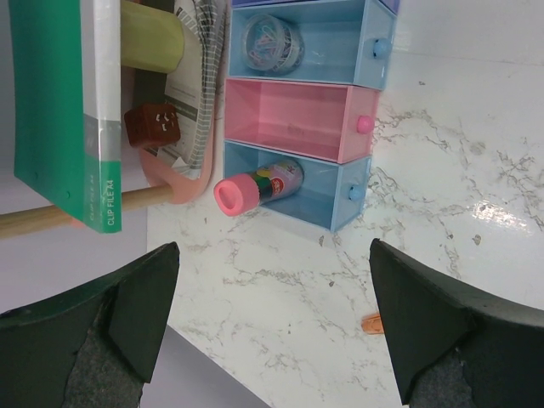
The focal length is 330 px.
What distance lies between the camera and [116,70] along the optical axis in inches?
12.45

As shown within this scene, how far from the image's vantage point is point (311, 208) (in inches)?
16.09

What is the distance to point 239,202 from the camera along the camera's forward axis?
1.151ft

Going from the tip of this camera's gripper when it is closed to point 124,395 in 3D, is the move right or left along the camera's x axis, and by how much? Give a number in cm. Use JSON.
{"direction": "left", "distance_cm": 4.3}

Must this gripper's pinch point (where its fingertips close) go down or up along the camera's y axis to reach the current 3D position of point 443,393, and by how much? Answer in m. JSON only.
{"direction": "down", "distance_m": 0.029}

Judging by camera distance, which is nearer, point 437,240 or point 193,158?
point 437,240

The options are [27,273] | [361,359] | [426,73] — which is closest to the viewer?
[426,73]

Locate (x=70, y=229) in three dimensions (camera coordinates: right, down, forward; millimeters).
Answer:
(-359, 41, 574)

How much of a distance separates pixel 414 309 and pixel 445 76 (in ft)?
1.00

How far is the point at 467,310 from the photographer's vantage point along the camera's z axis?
0.07 metres

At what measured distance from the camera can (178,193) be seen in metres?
0.57

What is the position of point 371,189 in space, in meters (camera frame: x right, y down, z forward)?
(0.112, -0.019, 0.396)

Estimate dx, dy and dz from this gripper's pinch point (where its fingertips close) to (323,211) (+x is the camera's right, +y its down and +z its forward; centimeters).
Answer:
(5.8, -1.1, 25.5)

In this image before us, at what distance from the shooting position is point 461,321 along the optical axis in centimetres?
7.4

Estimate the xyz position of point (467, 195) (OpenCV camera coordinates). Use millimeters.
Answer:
(195, -10, 337)

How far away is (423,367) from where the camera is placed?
0.09 m

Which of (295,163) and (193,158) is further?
(193,158)

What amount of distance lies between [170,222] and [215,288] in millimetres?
157

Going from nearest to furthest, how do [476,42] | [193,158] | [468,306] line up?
1. [468,306]
2. [476,42]
3. [193,158]

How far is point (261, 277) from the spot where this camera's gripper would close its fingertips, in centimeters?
39.8

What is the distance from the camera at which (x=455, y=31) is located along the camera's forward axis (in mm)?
314

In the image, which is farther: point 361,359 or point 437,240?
point 361,359

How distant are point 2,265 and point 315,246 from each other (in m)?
0.48

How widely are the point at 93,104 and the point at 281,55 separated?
205 millimetres

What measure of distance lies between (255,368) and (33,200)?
0.46 meters

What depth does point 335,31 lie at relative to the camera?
378mm

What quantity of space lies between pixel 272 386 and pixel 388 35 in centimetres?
55.4
